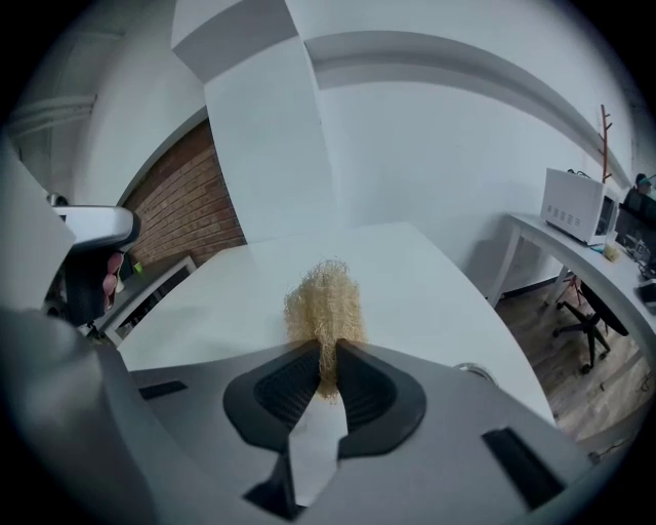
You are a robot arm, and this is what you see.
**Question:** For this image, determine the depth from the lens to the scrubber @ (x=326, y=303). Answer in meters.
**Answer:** 0.109

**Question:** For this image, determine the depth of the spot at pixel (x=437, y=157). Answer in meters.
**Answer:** 0.479

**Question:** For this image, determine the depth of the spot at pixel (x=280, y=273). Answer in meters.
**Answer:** 0.343

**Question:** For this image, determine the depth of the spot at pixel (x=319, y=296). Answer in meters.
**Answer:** 0.110

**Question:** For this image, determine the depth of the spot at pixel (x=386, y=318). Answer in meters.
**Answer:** 0.185

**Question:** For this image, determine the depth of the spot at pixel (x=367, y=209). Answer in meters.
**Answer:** 0.634

